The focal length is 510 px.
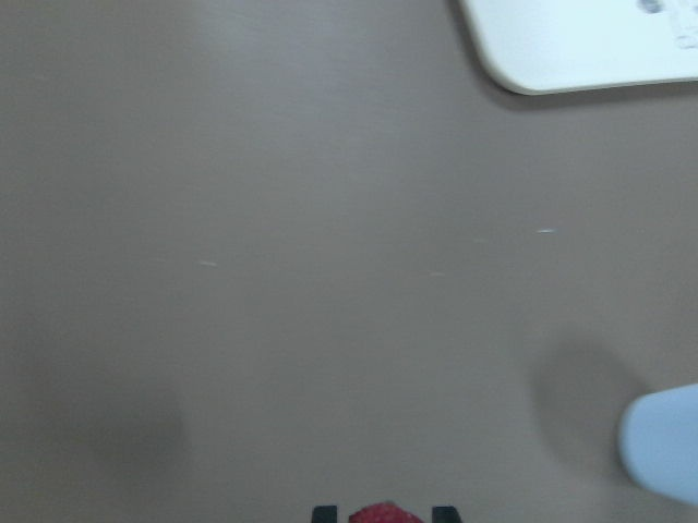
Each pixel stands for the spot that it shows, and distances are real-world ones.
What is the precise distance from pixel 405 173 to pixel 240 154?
4.46 inches

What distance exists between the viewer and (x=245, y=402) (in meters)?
0.26

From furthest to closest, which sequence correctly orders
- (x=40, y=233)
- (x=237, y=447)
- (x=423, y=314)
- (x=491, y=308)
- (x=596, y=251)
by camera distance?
1. (x=596, y=251)
2. (x=491, y=308)
3. (x=423, y=314)
4. (x=237, y=447)
5. (x=40, y=233)

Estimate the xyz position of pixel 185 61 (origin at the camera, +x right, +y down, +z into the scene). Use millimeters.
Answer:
(-92, -114, 284)

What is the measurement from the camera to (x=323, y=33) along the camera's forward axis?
1.101 feet

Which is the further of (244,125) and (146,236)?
(244,125)

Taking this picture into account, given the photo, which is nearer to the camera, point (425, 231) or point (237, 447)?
point (237, 447)

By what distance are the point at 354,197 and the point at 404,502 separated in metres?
0.18

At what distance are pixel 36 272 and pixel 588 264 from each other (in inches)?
13.98

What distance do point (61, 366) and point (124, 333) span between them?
0.03m

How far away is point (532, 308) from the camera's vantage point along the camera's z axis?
0.35m

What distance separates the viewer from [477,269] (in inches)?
13.54

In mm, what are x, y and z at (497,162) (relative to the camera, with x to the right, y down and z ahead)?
(110, -76, 377)

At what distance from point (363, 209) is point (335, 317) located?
73mm

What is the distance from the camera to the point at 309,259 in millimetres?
293

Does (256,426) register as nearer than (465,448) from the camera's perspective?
Yes

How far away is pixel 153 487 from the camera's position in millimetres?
227

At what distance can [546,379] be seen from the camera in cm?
34.7

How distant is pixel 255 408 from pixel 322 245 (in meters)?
0.10

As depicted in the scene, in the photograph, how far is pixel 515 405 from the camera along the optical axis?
333 millimetres

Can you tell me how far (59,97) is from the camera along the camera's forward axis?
0.25 m

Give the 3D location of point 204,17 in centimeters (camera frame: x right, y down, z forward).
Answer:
(-8.5, -14.4, 29.5)

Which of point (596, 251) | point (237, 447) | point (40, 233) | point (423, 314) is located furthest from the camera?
point (596, 251)
